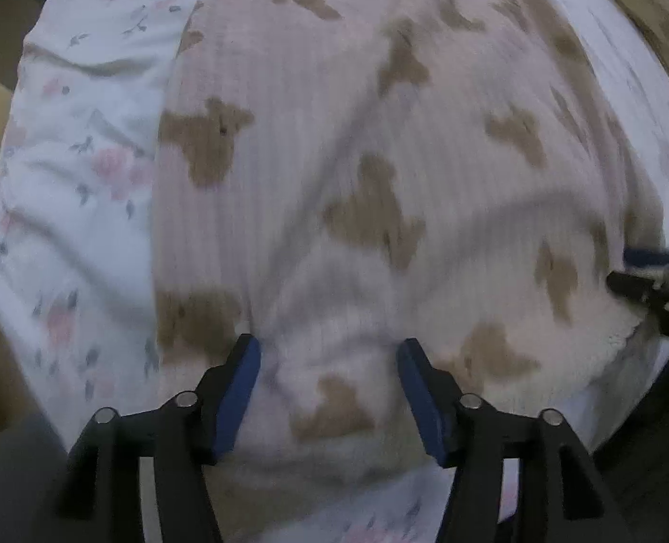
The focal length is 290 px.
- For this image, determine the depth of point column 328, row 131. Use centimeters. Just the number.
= 12.7
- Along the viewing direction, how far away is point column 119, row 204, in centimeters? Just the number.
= 12.0
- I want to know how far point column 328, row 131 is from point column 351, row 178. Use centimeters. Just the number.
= 2.6
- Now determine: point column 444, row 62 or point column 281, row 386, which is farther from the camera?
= point column 444, row 62
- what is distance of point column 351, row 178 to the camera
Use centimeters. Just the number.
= 12.9
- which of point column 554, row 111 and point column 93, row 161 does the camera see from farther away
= point column 554, row 111
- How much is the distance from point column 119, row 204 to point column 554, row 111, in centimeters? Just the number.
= 29.7
